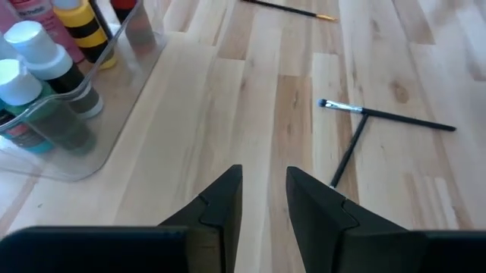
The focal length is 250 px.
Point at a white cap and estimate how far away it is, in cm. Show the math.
Location: (20, 87)
Edge pixels: (21, 64), (21, 105)
Apparent span = 105 - 64 = 41 px
Real span ≈ 3.0 cm
Depth = focal length · real span / apparent span = 250 · 3.0 / 41 = 18.3 cm
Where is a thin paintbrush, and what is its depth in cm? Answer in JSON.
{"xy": [326, 103], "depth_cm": 28.7}
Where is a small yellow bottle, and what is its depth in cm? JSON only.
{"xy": [86, 38], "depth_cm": 26.8}
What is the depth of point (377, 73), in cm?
31.7
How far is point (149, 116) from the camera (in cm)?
27.7
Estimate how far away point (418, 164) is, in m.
0.251
